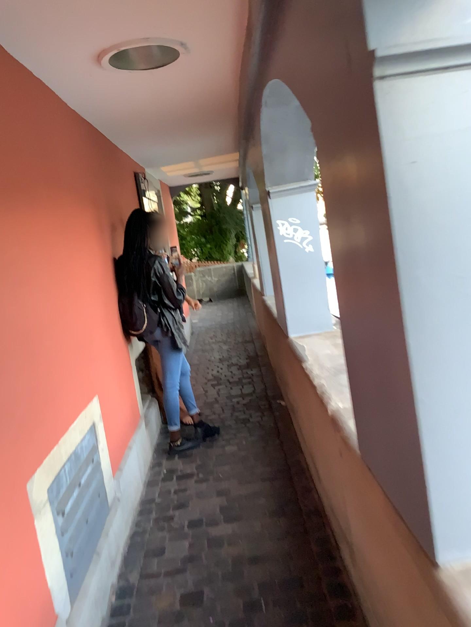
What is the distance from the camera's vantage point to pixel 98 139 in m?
3.32

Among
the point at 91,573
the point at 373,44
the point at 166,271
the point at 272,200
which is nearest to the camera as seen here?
the point at 373,44

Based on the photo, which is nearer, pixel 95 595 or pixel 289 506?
pixel 95 595

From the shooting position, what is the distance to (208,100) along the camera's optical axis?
9.60 feet

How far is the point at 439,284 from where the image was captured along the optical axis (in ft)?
3.06

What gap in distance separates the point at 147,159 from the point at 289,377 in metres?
2.42

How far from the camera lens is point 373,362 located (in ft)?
4.07

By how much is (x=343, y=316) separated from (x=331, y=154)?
1.41 feet

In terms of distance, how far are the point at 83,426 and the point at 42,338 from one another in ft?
1.66

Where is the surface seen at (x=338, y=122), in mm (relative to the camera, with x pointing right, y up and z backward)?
(225, 398, -1126)

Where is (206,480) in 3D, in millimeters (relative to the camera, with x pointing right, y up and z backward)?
(-168, -1030, -3096)

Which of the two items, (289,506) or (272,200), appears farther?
(272,200)

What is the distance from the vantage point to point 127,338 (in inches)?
127

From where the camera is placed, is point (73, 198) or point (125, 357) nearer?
point (73, 198)

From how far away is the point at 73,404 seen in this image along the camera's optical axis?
210 cm

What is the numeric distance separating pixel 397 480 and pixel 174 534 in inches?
67.2

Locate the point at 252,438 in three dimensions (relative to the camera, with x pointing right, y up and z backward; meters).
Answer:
(0.13, -0.92, -3.64)

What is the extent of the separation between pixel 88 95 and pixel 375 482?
219 centimetres

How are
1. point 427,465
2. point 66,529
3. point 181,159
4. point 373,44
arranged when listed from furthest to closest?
point 181,159, point 66,529, point 427,465, point 373,44

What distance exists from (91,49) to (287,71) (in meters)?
0.86

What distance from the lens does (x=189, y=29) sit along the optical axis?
2.00 meters

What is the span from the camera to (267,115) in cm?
263

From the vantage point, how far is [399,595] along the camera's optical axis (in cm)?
124
